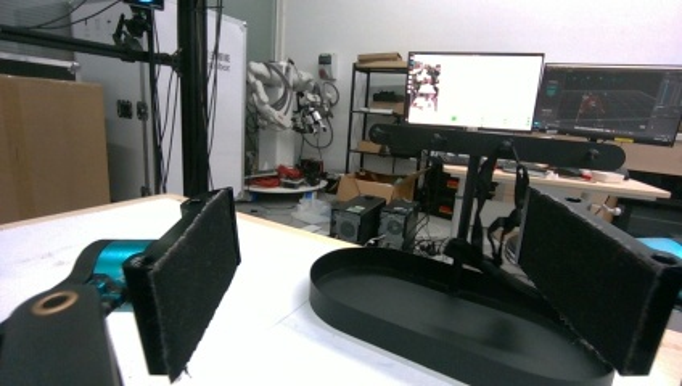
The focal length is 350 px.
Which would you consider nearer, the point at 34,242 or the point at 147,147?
the point at 34,242

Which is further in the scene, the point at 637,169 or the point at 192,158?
the point at 637,169

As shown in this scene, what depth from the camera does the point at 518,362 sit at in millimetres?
309

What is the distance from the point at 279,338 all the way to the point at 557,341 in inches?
10.64

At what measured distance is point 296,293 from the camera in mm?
396

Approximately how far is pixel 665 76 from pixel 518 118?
52.6cm

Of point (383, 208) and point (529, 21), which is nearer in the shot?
point (383, 208)

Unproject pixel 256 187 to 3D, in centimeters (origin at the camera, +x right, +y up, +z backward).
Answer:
(-65.8, 3.9, -273.8)

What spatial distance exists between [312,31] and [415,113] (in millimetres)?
1984

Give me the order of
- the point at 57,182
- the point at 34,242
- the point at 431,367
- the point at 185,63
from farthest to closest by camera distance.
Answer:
1. the point at 57,182
2. the point at 185,63
3. the point at 34,242
4. the point at 431,367

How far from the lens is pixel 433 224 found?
8.458ft

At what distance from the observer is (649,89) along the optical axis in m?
1.40

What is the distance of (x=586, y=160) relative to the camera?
30.8cm

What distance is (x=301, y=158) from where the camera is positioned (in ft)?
11.45

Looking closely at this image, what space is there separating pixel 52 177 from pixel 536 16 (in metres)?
3.05

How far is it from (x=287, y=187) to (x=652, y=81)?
2.25 m

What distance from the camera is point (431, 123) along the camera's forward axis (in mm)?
1719

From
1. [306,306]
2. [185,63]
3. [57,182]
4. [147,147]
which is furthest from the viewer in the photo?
[147,147]

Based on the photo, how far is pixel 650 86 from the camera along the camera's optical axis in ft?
4.59

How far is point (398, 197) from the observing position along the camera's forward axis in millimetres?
2643

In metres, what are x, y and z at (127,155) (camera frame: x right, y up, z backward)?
(-1.202, 0.210, -1.963)

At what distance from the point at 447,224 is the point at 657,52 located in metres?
1.71

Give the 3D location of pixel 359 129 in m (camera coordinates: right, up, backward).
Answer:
(0.177, 0.597, -3.321)
